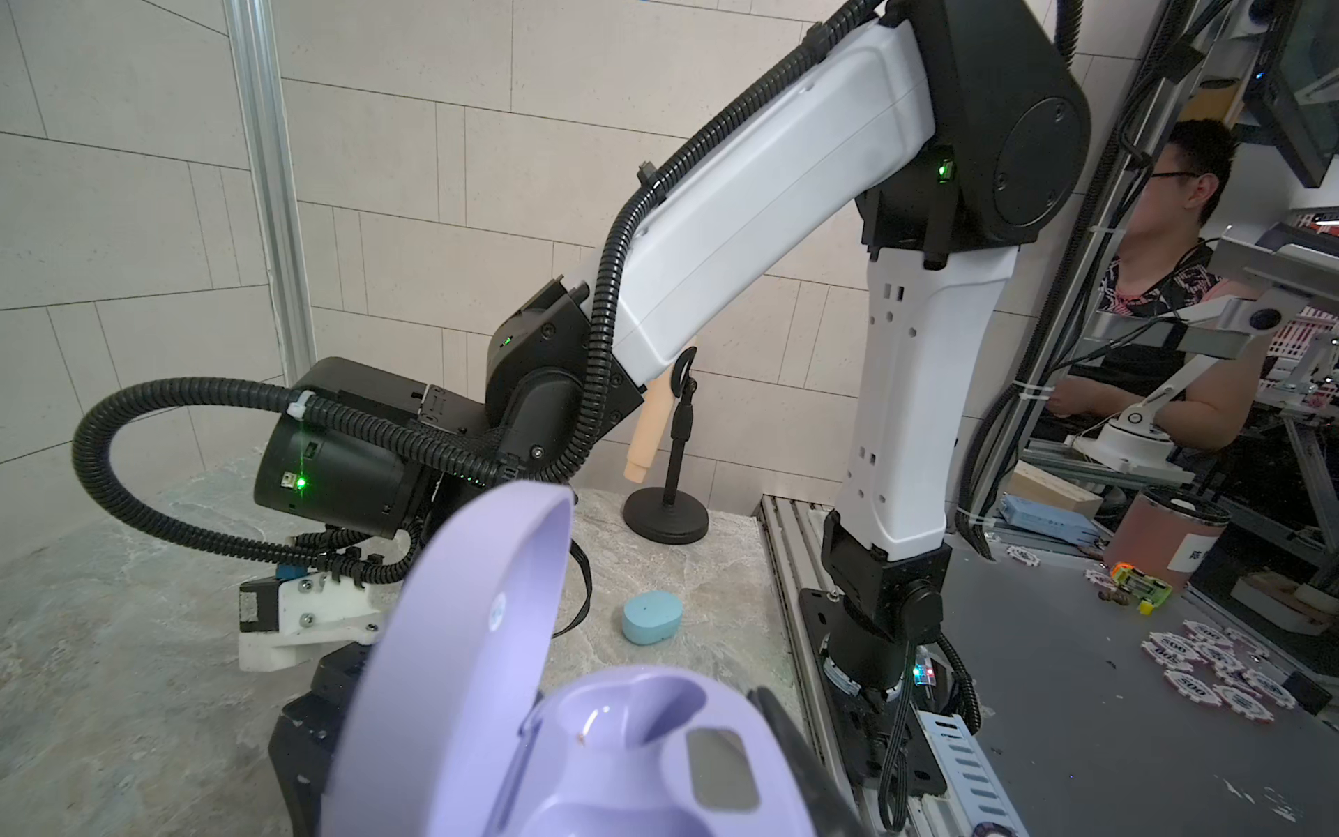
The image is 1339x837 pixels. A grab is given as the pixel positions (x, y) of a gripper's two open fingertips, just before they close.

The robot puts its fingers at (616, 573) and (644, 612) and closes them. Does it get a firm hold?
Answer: No

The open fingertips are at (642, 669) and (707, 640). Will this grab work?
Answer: No

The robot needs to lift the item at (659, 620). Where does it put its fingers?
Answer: [[606, 627], [686, 608]]

